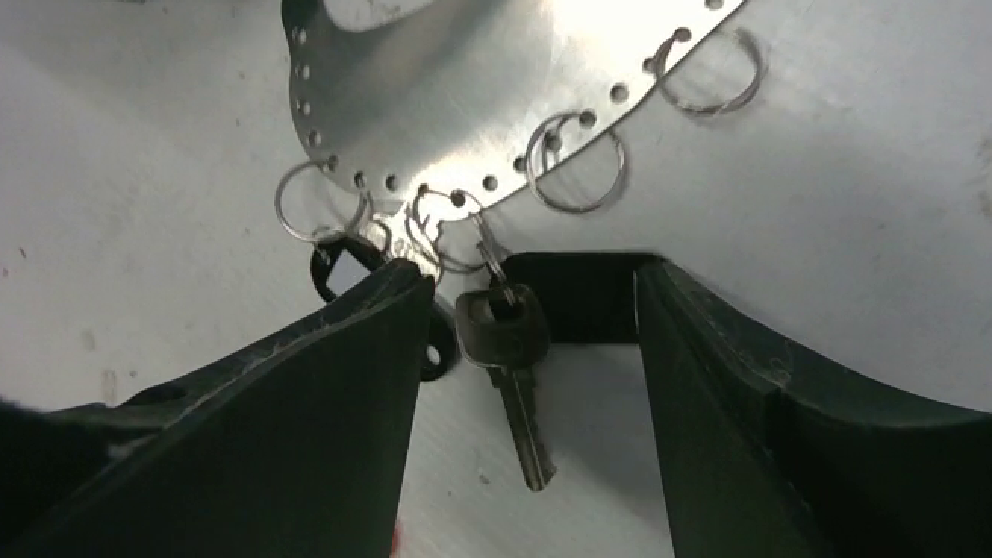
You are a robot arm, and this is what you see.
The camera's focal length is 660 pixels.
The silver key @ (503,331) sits 0.7 inches from the gripper's fingertips.
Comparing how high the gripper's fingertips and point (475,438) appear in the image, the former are higher.
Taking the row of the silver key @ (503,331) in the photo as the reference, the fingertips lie above it.
